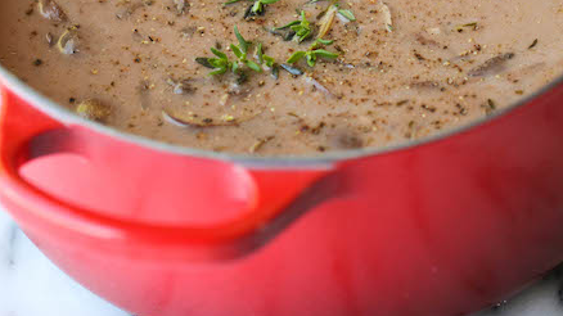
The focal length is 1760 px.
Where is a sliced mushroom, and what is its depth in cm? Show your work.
Position in the image: (201, 121)
Edge pixels: (162, 118), (251, 118)
Apparent span = 251 − 162 = 89 px
Physical span ≈ 2.7 cm
Depth = focal length × physical span / apparent span = 1760 × 2.7 / 89 = 53.4 cm
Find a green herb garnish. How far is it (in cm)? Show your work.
Position in the image: (229, 63)
Edge pixels: (198, 63), (248, 52)
Apparent span = √((248 − 198)² + (63 − 52)²) = 51 px
Physical span ≈ 1.6 cm
Depth = focal length × physical span / apparent span = 1760 × 1.6 / 51 = 55.2 cm
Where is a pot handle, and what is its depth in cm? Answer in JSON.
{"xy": [135, 233], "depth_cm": 47.2}
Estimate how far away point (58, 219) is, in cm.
48.0
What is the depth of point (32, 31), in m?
0.585
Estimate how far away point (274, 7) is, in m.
0.584
